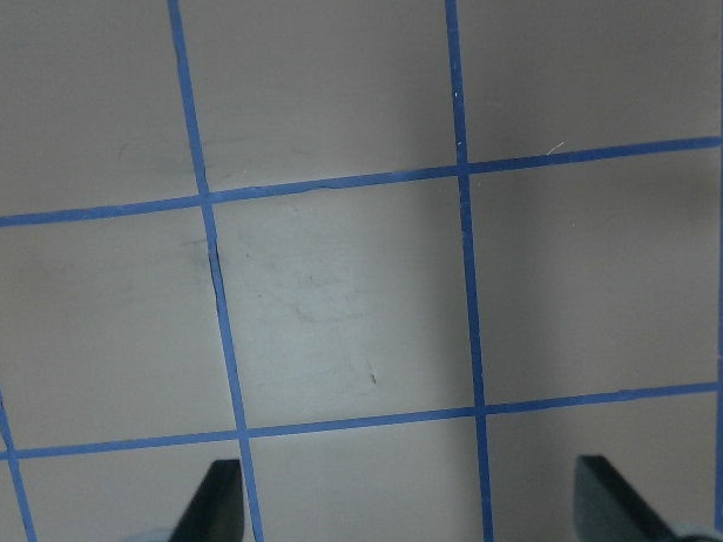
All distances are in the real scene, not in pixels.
Input: distance from the spot at (525, 17) to the spot at (447, 510)? Tell me briefly.
Output: roughly 19.1 inches
Input: what is distance of the spot at (159, 390) to the camera
Tell me briefly.
Output: Roughly 21.4 inches from the viewpoint.
Input: Find the distance between the spot at (403, 276) and the camera. Tell me briefly.
Output: About 20.4 inches.
Input: How distant is the spot at (155, 297) from the spot at (619, 266)? Tell me briefly.
Output: Roughly 17.5 inches.
Input: The spot at (159, 390) and the spot at (403, 276): distance? Tell me briefly.
Output: ~10.6 inches
Input: What's the camera depth reading for the spot at (525, 17)? Tell me briefly.
Output: I'd estimate 18.7 inches.
